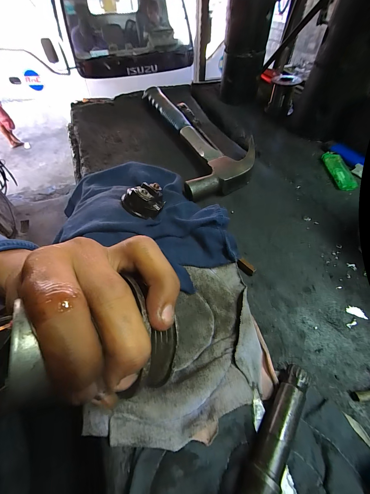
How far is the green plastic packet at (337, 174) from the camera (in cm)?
30.2
